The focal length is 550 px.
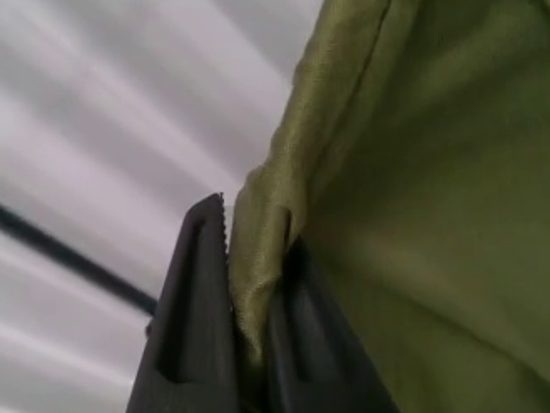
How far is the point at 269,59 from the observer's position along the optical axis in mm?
1155

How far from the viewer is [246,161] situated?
125.7cm

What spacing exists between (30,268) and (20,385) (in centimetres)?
35.1

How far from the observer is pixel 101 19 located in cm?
96.7

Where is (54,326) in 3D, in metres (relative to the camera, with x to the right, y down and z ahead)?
(-0.530, 0.290, 1.223)

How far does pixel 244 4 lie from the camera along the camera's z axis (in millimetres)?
1087

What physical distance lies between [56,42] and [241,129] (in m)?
0.45

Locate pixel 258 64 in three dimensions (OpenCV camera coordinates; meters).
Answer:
(-0.040, -0.296, 1.152)

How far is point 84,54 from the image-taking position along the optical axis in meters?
0.97

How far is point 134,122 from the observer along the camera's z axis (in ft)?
3.59

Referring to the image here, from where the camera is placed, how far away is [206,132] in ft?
3.86

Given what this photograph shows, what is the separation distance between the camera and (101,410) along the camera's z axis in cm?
141.5

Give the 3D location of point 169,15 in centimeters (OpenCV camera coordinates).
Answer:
(-20.4, -36.4, 102.8)

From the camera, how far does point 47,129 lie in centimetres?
100.9
